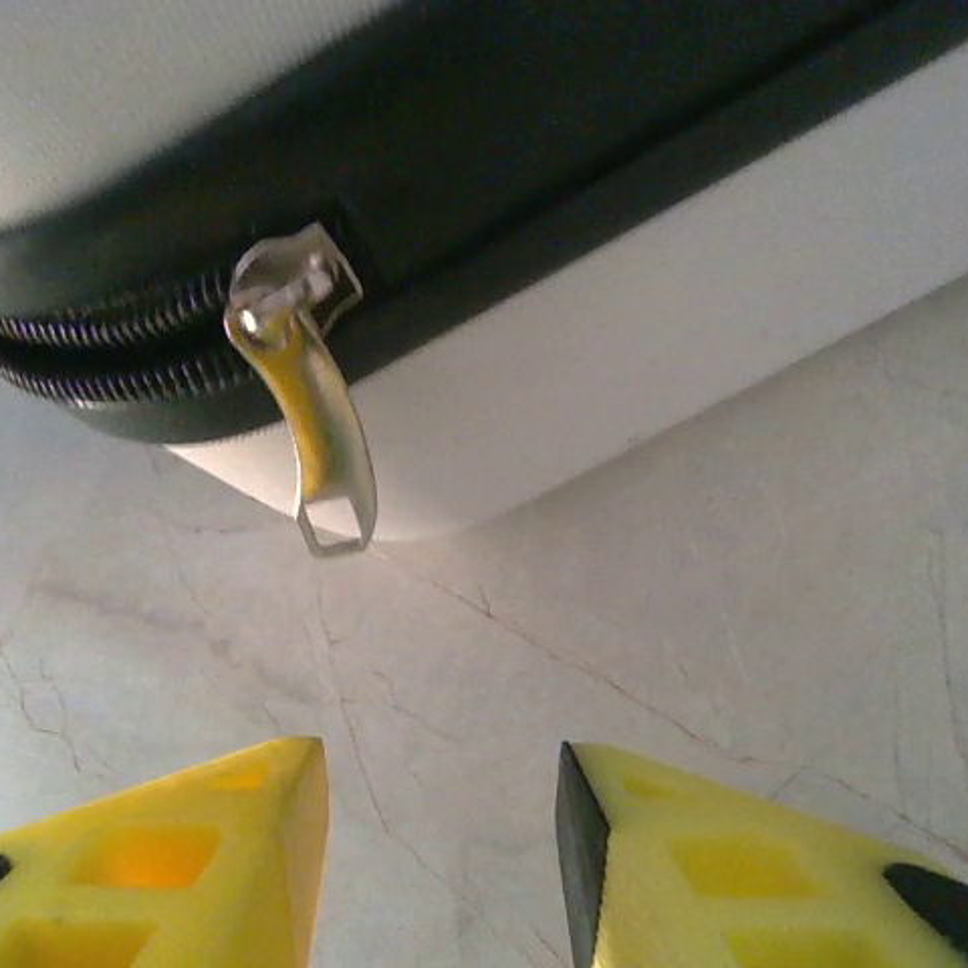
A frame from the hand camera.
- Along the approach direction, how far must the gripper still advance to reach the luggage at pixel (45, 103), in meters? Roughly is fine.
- 0.02 m.
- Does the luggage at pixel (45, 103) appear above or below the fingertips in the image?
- Above.
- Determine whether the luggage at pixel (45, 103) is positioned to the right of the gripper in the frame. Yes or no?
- No.
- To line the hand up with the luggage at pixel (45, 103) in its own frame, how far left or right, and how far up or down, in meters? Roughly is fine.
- Left 0.04 m, up 0.07 m.
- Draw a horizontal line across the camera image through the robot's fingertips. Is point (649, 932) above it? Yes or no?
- No.
